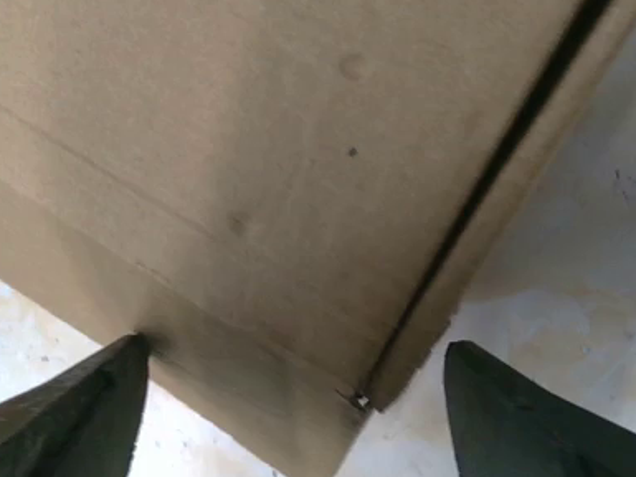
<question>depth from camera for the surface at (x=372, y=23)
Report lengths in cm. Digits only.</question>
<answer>9.0</answer>
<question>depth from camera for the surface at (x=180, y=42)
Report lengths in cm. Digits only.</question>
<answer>10.1</answer>
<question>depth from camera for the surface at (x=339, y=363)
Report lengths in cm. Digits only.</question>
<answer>10.9</answer>
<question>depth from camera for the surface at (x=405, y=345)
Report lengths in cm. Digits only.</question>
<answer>10.6</answer>
